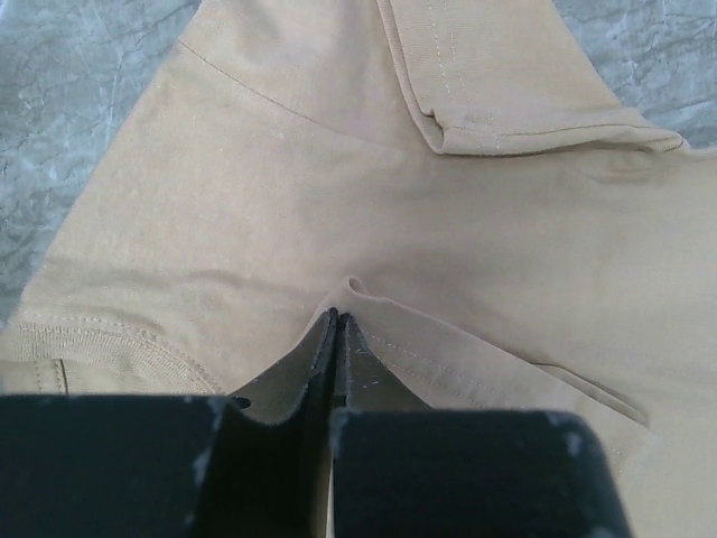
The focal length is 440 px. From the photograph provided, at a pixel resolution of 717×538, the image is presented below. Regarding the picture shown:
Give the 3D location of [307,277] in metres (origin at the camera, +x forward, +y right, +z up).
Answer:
(0.186, -0.021, -0.002)

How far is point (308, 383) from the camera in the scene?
0.283ft

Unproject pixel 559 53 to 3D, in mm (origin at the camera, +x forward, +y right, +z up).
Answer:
(187, 87, 94)

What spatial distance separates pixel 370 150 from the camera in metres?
0.184

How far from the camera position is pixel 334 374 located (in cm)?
9.9

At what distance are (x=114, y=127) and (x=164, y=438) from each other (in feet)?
0.591

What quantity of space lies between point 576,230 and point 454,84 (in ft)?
0.274

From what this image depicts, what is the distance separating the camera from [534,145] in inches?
6.80

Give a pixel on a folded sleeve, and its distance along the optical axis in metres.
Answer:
[503,101], 0.184 metres

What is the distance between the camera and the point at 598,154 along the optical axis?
0.192 meters

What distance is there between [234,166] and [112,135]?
50 mm

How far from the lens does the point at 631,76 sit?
0.191 metres

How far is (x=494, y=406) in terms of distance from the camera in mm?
188

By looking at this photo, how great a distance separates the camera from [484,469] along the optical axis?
0.031 meters

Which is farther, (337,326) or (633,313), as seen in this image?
(633,313)

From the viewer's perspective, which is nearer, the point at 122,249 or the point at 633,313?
the point at 122,249

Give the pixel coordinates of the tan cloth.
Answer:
[337, 168]

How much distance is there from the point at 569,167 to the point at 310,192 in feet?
0.374

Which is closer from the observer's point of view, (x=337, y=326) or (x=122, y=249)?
(x=337, y=326)
